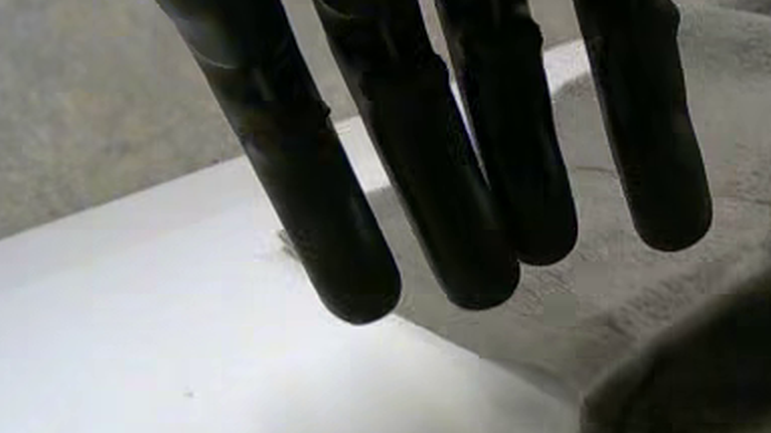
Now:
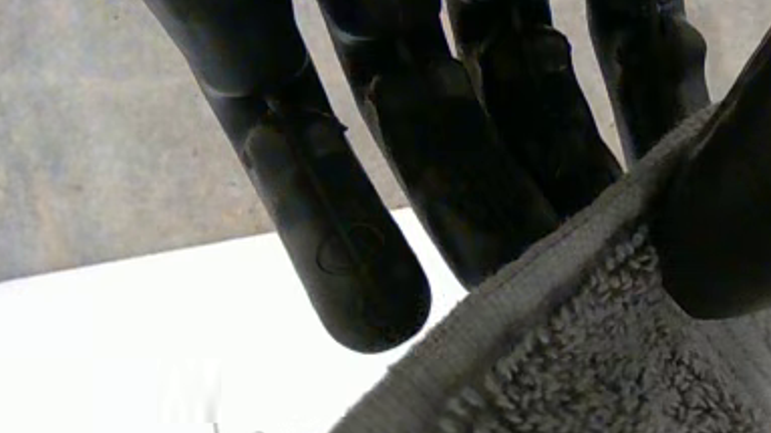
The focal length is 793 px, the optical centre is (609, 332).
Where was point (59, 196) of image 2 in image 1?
out of view
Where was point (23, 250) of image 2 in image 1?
out of view
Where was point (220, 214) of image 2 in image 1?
[4, 205]
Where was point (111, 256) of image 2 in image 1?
out of view
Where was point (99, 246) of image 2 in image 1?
out of view
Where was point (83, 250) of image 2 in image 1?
out of view
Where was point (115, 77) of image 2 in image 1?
out of view
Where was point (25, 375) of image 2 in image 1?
out of view
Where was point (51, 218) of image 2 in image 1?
out of view
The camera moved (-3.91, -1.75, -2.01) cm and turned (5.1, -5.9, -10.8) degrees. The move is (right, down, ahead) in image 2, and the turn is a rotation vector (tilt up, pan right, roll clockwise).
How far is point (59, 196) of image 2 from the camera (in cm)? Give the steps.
Match in image 1: out of view, so can't triangulate
Depth by eye: about 56.6 cm
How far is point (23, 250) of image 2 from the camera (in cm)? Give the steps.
Match in image 1: out of view, so can't triangulate
Depth by eye: about 57.2 cm
